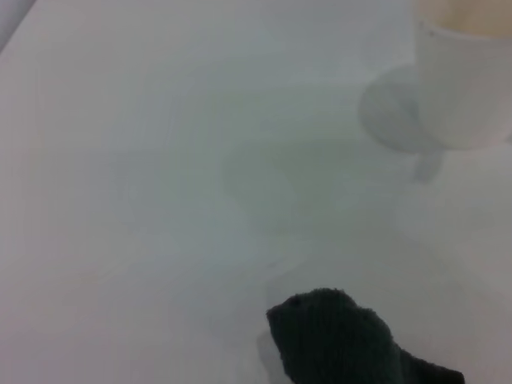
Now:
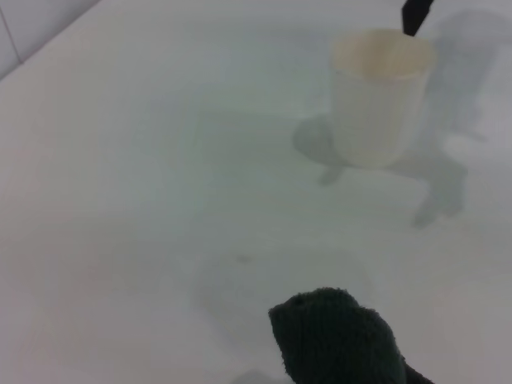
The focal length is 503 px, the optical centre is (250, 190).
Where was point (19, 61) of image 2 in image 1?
out of view
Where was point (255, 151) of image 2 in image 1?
[310, 148]
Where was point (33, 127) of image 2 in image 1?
[19, 162]
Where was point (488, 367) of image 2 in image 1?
out of view
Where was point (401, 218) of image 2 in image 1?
out of view
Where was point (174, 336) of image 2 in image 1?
out of view
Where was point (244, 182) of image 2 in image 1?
[307, 201]
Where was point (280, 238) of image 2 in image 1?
[380, 287]
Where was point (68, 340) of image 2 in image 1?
out of view
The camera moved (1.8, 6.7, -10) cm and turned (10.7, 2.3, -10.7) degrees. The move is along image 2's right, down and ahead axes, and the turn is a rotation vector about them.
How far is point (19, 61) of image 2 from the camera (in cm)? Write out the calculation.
In image 1: out of view, so can't triangulate
Depth by eye ~ 50.8 cm
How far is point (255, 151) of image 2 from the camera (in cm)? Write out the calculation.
In image 1: (310, 148)
Lens distortion: small
Corrected for the turn = (310, 148) rotated by (-10.7, -2.3, 10.7) degrees = (288, 252)
Parallax in y = 252 - 151 = 101 px
Pixels from centre = 252 - 190 = 62 px
Depth = (focal length * move down - pixels from centre * move ahead) / parallax = (503 * 6.7 - 62 * (-10)) / 101 = (3370.1 - (-620)) / 101 = 3990.1 / 101 = 39.5 cm
